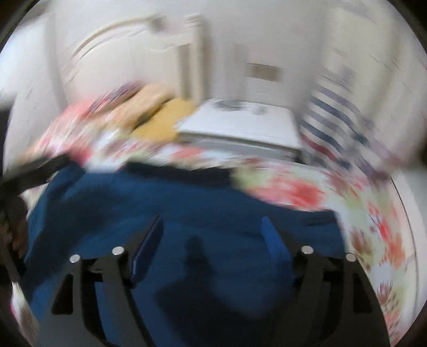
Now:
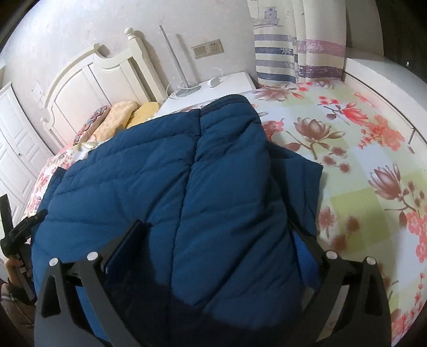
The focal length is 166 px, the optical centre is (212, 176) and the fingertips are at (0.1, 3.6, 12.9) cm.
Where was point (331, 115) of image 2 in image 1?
[372, 229]
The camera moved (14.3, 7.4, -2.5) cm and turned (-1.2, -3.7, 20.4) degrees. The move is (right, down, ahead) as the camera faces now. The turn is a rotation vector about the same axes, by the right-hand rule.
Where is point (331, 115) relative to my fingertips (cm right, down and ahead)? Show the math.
Match in image 1: (372, 229)
Lens distortion: too large to triangulate
Depth by eye ≈ 19.0 cm
Right of the camera ≈ 18.0 cm
Down from the camera ≈ -9.1 cm
From the fingertips = (right, down, depth) - fingertips = (18.0, -9.1, 19.0) - (0.1, 3.6, 12.9) = (17.9, -12.7, 6.1) cm
Between the fingers? no
